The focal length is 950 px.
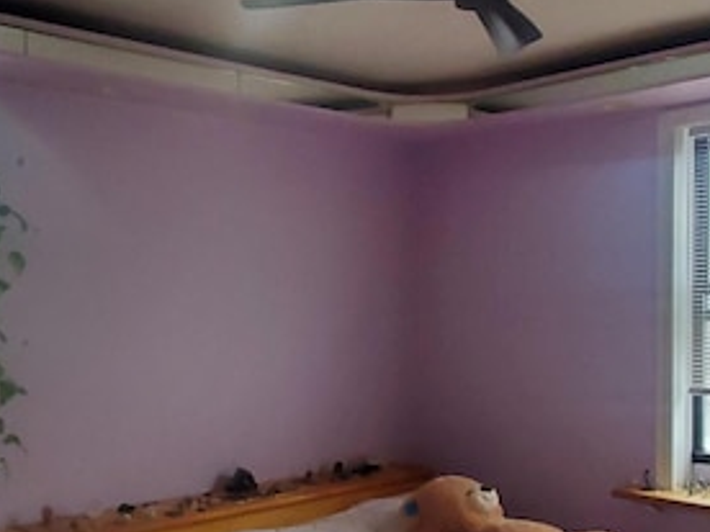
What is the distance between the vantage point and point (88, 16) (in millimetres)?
3358

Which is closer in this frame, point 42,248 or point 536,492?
point 42,248

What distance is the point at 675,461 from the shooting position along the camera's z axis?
4.03 metres

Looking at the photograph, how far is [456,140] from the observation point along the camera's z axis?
486 cm

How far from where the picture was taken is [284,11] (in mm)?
3340

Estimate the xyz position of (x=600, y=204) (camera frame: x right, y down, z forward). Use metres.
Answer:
(1.08, -0.26, 4.30)

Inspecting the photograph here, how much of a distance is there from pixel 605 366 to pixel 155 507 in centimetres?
205

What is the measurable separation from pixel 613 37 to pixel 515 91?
1.75 ft

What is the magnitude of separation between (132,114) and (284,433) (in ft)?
5.14

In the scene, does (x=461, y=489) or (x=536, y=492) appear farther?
(x=536, y=492)

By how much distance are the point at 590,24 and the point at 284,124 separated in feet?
4.73

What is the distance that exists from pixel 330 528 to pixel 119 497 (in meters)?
0.86

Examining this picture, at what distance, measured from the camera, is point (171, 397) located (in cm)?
390

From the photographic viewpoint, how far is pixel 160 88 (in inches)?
142

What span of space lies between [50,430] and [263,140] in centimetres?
163

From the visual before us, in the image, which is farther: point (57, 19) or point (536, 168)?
point (536, 168)

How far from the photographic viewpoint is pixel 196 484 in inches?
156

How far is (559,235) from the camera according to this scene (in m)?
4.43

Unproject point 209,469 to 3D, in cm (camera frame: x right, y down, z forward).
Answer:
(-63, 88, 402)

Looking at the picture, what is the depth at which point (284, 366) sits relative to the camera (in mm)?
4348

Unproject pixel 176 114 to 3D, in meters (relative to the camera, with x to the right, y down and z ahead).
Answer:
(-0.75, -0.62, 4.00)
